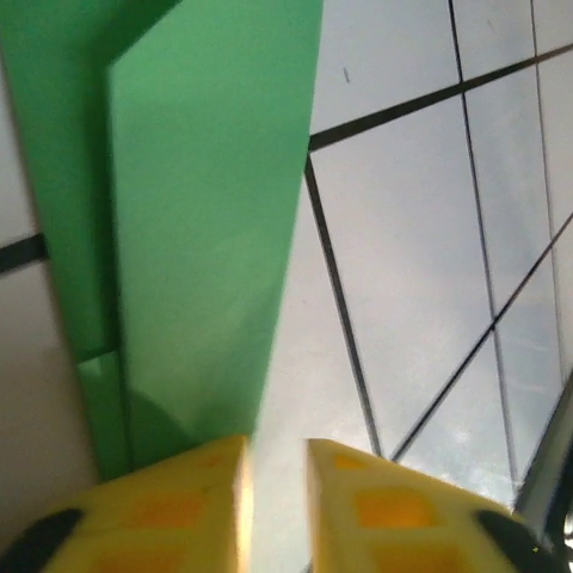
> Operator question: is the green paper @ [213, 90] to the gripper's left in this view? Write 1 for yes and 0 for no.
1
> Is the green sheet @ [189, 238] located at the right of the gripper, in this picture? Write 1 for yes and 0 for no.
0
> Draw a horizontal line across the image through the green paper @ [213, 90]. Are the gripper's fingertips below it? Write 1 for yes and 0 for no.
1.
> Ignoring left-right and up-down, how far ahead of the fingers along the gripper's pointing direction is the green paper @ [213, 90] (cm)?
2.4cm.
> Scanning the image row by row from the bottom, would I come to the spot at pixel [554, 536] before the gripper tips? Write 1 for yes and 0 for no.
1.
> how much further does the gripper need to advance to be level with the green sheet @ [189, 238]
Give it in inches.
0.5in.
